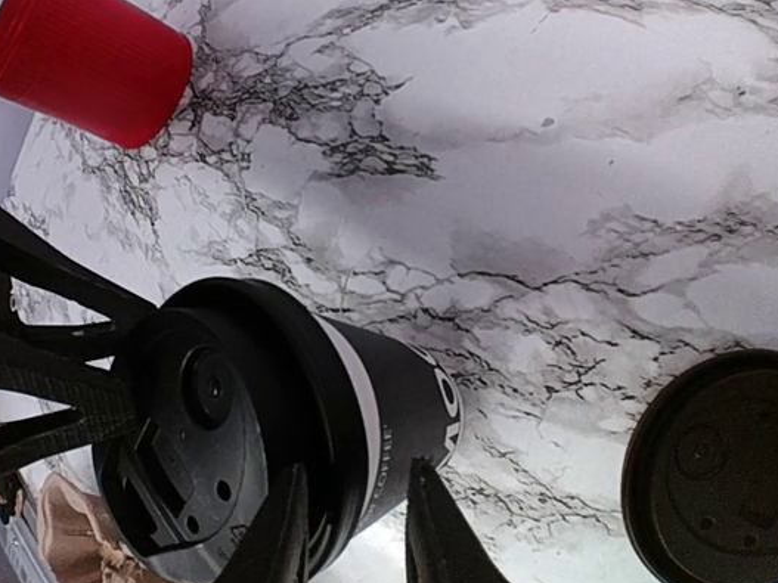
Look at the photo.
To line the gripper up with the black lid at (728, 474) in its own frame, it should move 117 mm to the right and 32 mm down.
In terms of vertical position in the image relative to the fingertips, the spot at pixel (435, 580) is further down.
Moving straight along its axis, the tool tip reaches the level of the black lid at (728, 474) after 9 mm.
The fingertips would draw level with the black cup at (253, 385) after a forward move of 12 mm.
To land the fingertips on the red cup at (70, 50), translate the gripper 182 mm to the left, 68 mm up and 245 mm forward.
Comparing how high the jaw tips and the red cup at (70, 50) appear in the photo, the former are lower.
